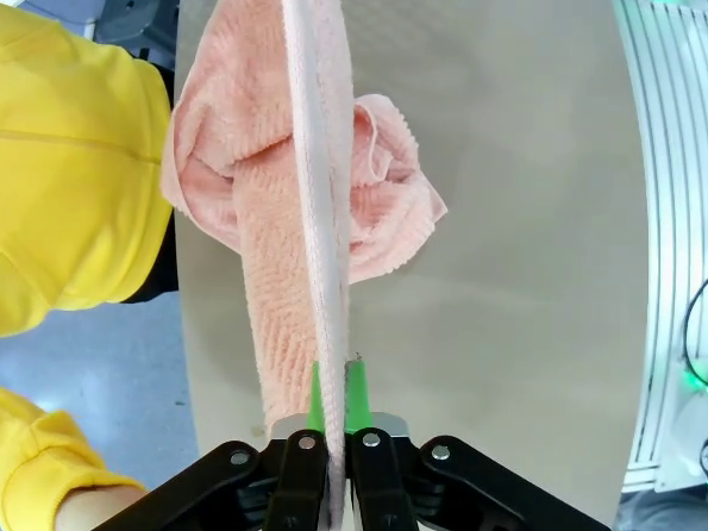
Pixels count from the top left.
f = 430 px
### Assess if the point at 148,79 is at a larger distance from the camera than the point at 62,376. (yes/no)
No

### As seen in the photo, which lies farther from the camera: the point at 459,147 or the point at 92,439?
The point at 92,439

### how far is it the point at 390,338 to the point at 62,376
79.6 in

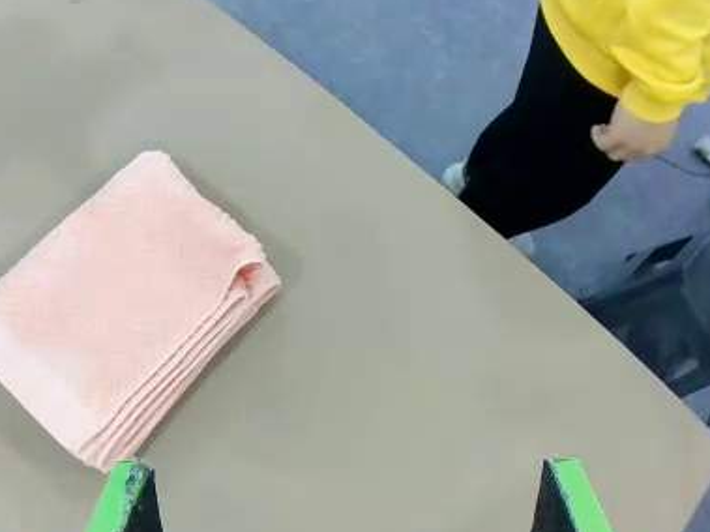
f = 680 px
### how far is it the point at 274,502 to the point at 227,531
2.1 in

